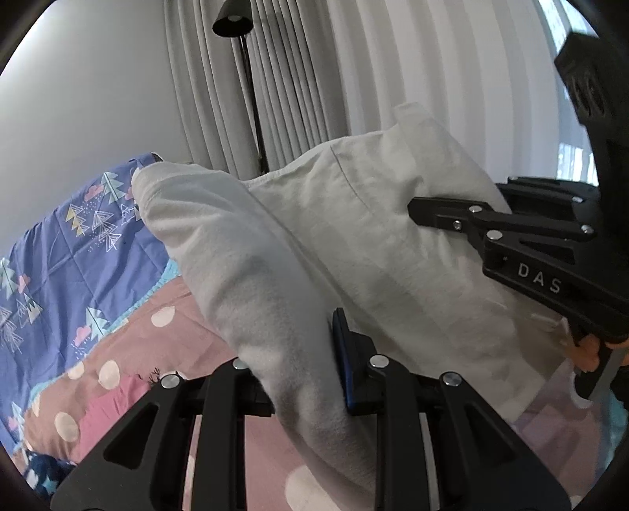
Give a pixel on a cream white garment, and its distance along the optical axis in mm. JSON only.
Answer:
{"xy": [354, 244], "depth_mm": 168}

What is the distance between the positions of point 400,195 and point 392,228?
0.077 feet

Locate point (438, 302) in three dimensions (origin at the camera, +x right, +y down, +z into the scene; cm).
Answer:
(8.5, 3.2, 14.5)

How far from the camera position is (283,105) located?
73.5 cm

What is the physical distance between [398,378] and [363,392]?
0.013 meters

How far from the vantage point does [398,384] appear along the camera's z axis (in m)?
0.066

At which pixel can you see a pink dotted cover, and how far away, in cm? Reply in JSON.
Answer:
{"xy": [165, 334], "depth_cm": 42.7}

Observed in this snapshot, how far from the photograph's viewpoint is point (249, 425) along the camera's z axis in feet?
0.798

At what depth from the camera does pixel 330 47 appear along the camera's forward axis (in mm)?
572

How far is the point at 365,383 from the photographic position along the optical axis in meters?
0.072

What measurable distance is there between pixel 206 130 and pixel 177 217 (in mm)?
1173

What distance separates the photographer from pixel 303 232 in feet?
0.573

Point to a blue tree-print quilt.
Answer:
(79, 244)

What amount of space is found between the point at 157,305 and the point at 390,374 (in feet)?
1.970

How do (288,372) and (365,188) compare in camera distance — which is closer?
(288,372)

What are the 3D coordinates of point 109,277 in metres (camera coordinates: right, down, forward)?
(-0.695, 0.077, 0.616)

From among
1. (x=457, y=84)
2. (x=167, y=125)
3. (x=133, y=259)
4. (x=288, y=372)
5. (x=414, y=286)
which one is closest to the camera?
(x=288, y=372)

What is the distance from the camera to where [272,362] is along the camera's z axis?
7.4 centimetres

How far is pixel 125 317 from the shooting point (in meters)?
0.556

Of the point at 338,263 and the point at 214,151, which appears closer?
the point at 338,263
